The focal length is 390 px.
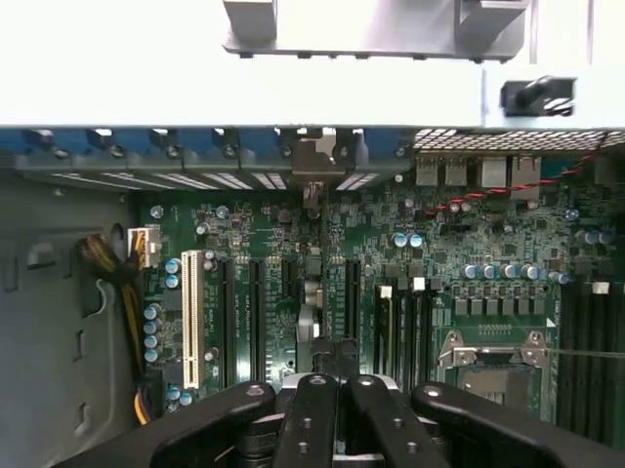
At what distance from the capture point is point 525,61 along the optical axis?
0.262 metres

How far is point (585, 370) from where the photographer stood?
254 mm

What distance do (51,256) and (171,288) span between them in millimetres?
81

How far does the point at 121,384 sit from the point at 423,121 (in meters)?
0.230

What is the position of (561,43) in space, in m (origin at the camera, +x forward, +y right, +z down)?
(0.263, 0.172, -0.135)

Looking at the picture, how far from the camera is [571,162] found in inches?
9.25

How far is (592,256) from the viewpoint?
0.825 ft

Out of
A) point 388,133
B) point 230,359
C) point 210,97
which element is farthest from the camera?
point 230,359

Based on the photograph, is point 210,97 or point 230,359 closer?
point 210,97

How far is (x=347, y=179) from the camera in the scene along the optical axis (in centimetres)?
17.8

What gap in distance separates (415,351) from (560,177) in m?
0.146

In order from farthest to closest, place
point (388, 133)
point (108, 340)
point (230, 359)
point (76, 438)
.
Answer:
point (230, 359) → point (108, 340) → point (76, 438) → point (388, 133)

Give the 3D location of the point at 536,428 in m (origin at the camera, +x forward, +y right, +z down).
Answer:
(0.084, 0.050, 0.042)

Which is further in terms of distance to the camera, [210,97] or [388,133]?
[388,133]

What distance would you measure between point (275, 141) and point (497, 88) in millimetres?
69

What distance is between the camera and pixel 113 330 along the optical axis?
8.78 inches

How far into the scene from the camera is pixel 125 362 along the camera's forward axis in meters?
0.238

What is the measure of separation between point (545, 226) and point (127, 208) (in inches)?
10.57

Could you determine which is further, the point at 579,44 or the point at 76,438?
the point at 579,44

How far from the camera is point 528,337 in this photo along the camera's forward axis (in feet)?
0.827

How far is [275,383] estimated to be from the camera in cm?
24.9

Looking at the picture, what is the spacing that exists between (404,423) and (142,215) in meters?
0.212

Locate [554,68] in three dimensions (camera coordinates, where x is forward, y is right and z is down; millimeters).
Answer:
(99, 63, -44)
